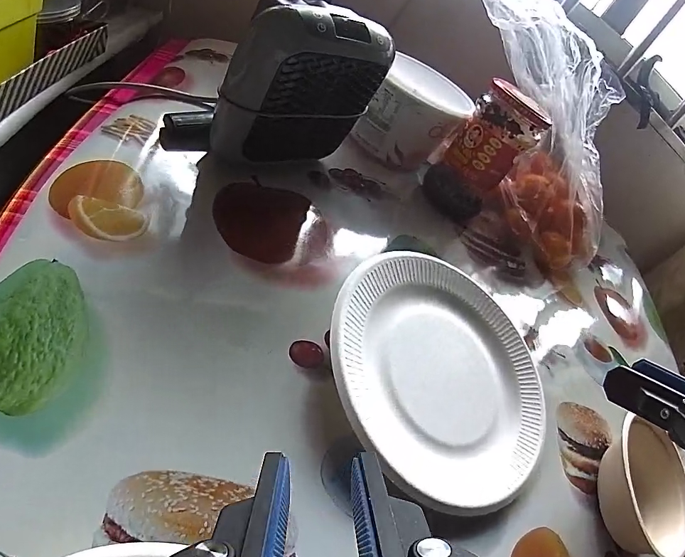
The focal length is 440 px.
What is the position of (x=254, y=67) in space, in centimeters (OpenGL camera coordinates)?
(-5.3, 13.5, -25.0)

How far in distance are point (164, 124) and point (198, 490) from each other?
28.1 cm

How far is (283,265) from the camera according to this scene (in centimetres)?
28.0

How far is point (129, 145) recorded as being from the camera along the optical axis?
293 millimetres

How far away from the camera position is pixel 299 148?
328 millimetres

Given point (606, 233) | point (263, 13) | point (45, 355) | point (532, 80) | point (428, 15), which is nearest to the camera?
point (45, 355)

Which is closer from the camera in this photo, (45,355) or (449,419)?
(45,355)

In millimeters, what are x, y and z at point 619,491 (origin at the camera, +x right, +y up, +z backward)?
(198, -137, -234)

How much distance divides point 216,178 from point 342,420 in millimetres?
195

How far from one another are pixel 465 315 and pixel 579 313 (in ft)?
0.680

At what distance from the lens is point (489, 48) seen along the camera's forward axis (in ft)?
1.803

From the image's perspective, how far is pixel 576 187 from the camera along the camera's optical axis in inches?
16.89

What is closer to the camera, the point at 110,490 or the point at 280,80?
the point at 110,490

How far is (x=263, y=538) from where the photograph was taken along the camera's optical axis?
0.244 ft

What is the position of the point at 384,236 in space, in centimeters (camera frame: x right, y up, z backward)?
(3.4, 3.4, -34.7)

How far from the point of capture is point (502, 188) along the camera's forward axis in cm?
43.7

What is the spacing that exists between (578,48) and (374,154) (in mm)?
273

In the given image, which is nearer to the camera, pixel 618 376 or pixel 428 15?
pixel 618 376

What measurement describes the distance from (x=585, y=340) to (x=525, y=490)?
8.45 inches

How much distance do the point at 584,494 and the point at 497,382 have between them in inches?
4.66

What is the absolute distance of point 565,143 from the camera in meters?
0.418

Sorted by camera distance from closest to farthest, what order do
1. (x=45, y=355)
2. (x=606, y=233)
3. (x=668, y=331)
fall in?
(x=45, y=355), (x=606, y=233), (x=668, y=331)

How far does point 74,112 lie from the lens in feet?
1.310
